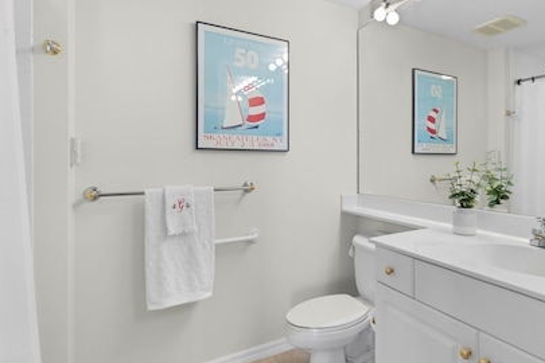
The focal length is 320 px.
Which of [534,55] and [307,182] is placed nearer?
[534,55]

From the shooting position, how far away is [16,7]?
4.58 feet

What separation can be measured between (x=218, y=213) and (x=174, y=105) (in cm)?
61

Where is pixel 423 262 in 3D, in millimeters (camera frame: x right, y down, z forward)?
(522, 277, 1040)

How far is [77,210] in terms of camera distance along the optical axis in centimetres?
165

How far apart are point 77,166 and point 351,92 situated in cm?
157

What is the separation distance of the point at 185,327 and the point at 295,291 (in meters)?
0.63

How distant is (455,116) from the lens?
150 cm

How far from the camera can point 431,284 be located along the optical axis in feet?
3.31

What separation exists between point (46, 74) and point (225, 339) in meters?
1.53

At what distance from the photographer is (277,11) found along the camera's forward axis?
1896mm

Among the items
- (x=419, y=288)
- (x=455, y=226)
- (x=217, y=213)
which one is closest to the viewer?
(x=419, y=288)

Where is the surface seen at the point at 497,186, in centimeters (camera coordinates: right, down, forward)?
(101, 2, 128)

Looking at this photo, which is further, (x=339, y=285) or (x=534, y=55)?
(x=339, y=285)

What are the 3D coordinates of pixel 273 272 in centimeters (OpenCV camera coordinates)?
(4, 53, 201)

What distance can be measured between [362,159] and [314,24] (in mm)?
937

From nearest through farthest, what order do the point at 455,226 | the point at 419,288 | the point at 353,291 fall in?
1. the point at 419,288
2. the point at 455,226
3. the point at 353,291

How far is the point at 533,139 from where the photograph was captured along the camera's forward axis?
1172mm

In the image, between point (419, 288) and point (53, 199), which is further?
point (53, 199)

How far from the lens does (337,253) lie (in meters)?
2.16

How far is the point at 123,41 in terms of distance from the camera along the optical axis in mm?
1654

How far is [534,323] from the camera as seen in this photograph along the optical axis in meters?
0.71

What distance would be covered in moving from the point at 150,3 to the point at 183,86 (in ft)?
1.39
